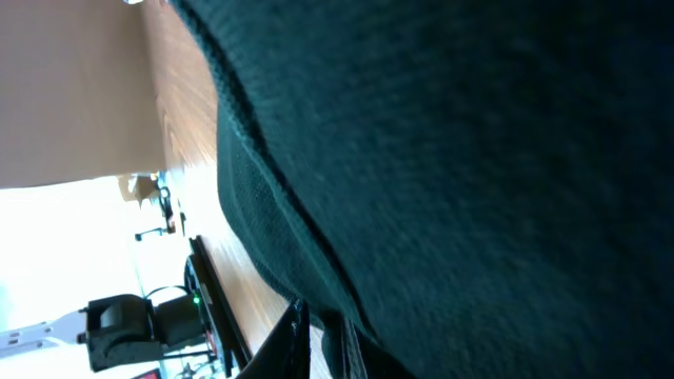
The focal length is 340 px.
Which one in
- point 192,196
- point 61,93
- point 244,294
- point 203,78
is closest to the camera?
point 203,78

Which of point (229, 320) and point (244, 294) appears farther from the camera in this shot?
point (229, 320)

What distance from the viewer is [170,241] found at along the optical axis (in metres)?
2.239

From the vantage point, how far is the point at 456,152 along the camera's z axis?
6.0cm

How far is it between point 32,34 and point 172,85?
1.307 feet

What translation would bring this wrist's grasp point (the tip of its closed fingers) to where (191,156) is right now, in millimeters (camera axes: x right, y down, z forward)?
(-208, -82, 403)

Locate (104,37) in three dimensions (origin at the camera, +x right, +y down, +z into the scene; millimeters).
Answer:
(-491, -325, 725)

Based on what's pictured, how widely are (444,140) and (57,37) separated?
905 mm

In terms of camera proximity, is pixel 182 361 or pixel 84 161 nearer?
pixel 182 361

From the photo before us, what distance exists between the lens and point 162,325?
17.54 inches

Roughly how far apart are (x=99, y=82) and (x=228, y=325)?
643mm

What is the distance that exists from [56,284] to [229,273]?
2.446 meters

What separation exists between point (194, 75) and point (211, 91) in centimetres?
7.1

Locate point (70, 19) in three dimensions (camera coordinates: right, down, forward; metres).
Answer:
(-0.536, -0.344, 0.687)

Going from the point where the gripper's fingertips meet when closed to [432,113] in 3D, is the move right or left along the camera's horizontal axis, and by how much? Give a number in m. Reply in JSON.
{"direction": "right", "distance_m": 0.018}

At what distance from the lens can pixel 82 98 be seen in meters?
0.748

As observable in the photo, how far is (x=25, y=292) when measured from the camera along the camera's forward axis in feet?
6.874

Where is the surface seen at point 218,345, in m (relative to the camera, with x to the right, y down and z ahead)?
(-0.144, 0.197, 0.425)

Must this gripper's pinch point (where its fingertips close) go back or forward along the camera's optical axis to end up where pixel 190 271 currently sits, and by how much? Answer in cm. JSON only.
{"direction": "forward", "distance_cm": 46.9}

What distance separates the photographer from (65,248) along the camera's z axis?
2.115 meters

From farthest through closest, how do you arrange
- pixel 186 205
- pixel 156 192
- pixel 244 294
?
pixel 156 192, pixel 186 205, pixel 244 294

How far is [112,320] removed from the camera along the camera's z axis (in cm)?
41.9

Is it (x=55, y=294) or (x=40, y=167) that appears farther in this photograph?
(x=55, y=294)

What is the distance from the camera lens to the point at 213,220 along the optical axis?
44.6 cm

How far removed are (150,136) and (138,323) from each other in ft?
1.816

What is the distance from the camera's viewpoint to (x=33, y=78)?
0.691 metres

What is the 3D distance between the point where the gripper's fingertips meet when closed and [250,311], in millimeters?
298
